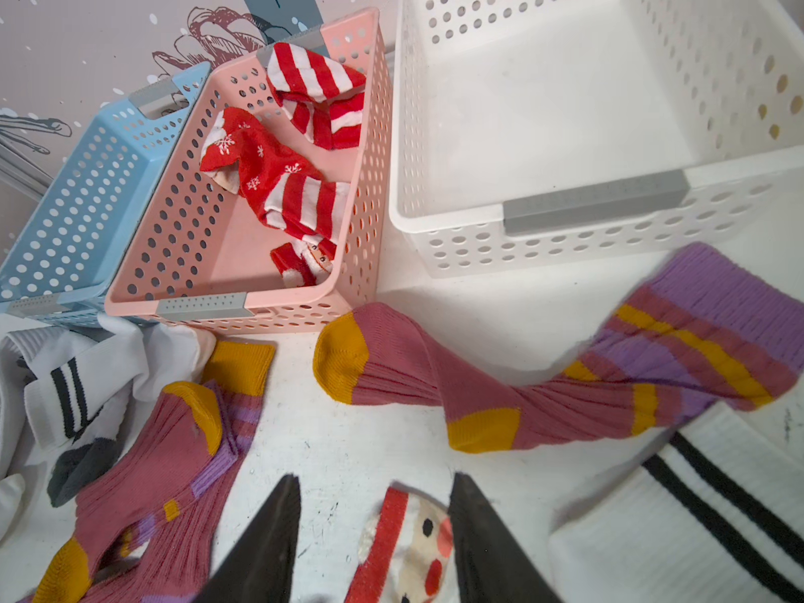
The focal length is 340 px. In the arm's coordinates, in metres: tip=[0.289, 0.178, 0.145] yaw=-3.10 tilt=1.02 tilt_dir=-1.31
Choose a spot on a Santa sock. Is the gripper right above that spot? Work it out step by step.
Santa sock: at (317, 89)
Going straight down, the gripper lands at: (448, 499)
Gap right in the image ~ -0.081 m
Gap up in the image ~ 0.325 m
Image right, in the arm's axes = (cos(yaw), sin(yaw)) = (cos(-3.10), sin(-3.10)) = (-0.999, -0.042)
Image up, in the arm's axes = (-sin(yaw), cos(yaw)) = (0.042, -0.999)
Move = gap right * image right + gap up * image up = -0.081 * (-0.999, -0.042) + 0.325 * (0.042, -0.999) = (0.095, -0.321) m
Target = tip + move = (0.289, 0.178) + (0.095, -0.321) = (0.384, -0.143) m
Length of the move = sqrt(0.095**2 + (-0.321)**2) = 0.335 m
Lined up (within 0.02 m)? 0.335 >= 0.02, so no
